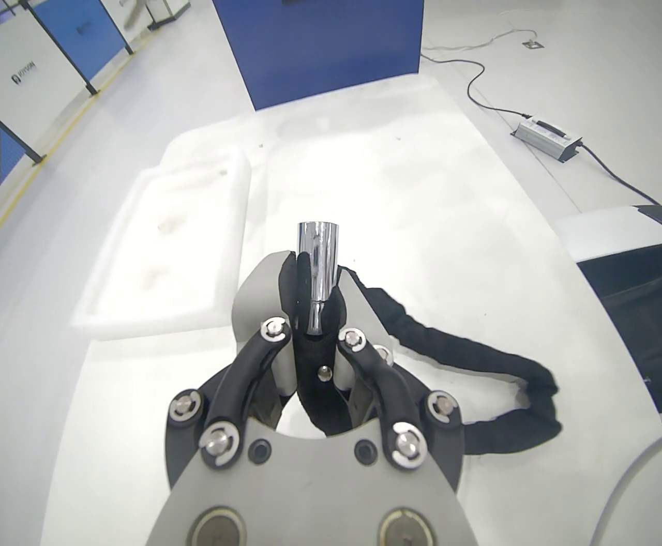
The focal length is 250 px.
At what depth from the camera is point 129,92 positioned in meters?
2.704

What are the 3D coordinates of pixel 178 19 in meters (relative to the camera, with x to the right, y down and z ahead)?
(-2.720, -5.075, 4.416)

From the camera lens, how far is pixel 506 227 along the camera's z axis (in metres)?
0.284

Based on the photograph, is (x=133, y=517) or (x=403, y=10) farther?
(x=403, y=10)

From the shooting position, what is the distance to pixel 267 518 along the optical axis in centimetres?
4.9

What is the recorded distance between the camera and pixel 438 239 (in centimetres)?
29.5

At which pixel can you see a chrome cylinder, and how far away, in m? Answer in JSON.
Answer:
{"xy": [318, 260], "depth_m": 0.107}

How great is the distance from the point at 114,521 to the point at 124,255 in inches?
12.12

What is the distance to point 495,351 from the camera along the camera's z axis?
21.5cm

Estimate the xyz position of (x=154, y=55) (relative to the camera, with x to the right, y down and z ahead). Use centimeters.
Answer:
(-239.4, -328.0, 336.2)

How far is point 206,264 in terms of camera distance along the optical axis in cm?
29.4

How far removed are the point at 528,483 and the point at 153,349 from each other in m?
0.389

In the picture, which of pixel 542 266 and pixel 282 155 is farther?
pixel 282 155

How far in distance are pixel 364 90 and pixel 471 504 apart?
65.7 cm

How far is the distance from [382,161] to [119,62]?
5526 mm

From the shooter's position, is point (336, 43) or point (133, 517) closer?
point (133, 517)

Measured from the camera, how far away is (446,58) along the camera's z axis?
1.712 metres

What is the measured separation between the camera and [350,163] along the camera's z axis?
39.6 centimetres
